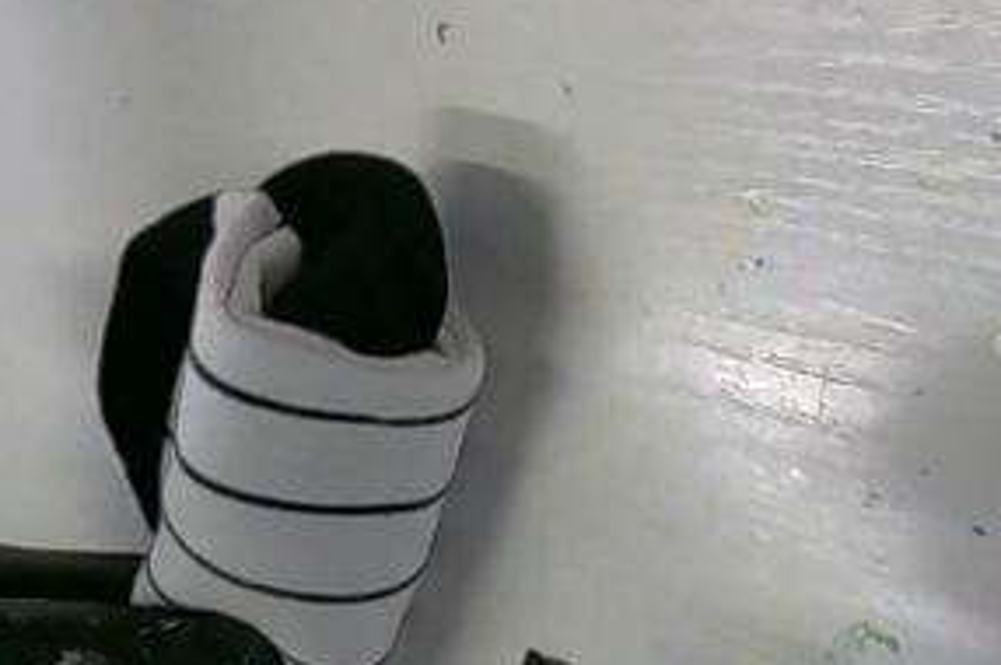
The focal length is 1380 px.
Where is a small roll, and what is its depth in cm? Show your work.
Pixel: (309, 449)
Edges: (162, 457), (440, 515)
Span in the image = sqrt((440 - 162)^2 + (515 - 457)^2) = 284 px
Actual span ≈ 4.3 cm
Depth = focal length * actual span / span in the image = 1380 * 4.3 / 284 = 20.9 cm
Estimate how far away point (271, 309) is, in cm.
19.3
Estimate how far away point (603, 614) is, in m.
0.202
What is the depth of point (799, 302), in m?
0.165
